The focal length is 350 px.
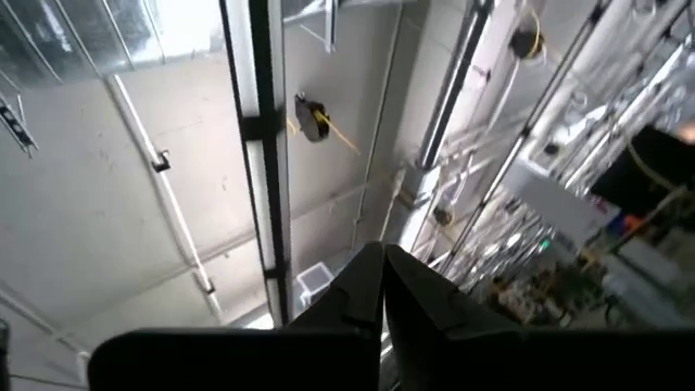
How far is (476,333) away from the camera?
2.12 inches

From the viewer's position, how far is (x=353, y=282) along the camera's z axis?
75 mm

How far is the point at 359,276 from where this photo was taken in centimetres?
7.8

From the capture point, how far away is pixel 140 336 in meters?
0.034

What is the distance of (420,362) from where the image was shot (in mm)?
67

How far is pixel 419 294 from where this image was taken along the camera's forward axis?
2.74 inches
